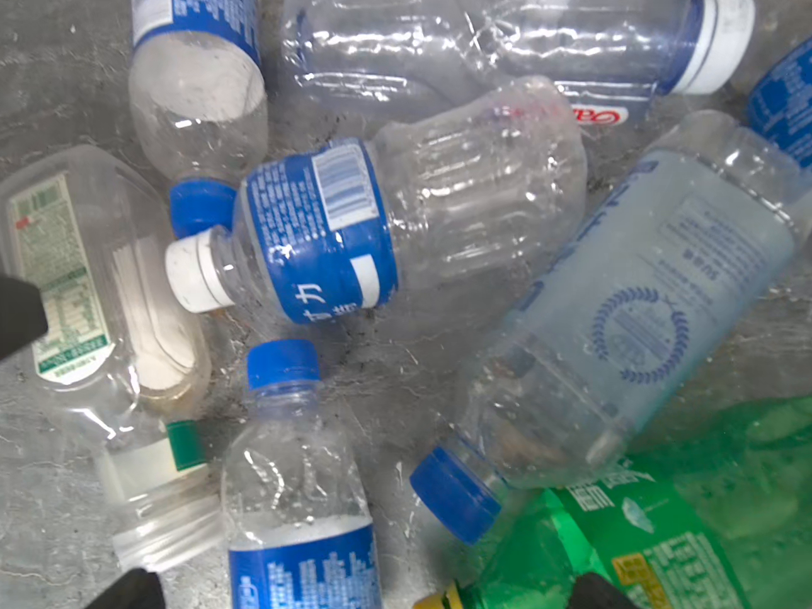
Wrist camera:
Input: Scanning the image from right to left, is the green bottle near (766,517) passed before the blue-capped bottle near (200,113)?
Output: yes
Input: Seen from in front of a backlit sign showing this photo, does the blue-capped bottle near (200,113) appear to the right or left of the green bottle near (766,517)?
Output: left
Input: If objects were handed over in order from the top of the image to the bottom, which of the blue-capped bottle near (200,113) or the green bottle near (766,517) would be handed over first?
Output: the blue-capped bottle
